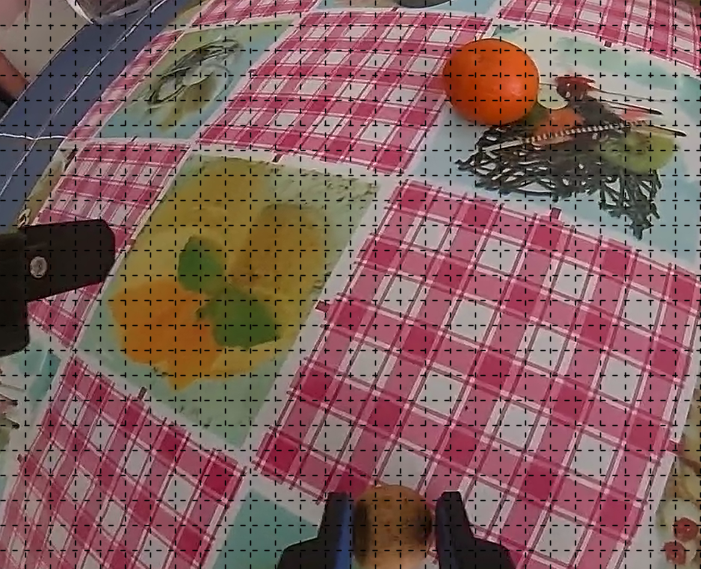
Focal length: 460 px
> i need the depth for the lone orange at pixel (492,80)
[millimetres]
It's 159 mm away.
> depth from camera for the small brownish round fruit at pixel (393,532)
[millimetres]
It's 105 mm away.
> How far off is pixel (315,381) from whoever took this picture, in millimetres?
Its depth is about 151 mm.
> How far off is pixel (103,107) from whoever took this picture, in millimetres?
It's roughly 310 mm from the lens.
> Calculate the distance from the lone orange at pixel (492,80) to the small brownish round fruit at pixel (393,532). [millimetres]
Straight line: 160 mm.
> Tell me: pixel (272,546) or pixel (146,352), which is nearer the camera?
Pixel (272,546) is in front.
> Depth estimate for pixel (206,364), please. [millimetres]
168 mm from the camera.
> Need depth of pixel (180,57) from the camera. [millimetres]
Its depth is about 299 mm.
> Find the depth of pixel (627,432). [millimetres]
I'd say 114 mm.
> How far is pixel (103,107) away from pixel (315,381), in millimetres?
Best guess: 304 mm.
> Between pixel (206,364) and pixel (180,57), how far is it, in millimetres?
About 254 mm, straight-line.
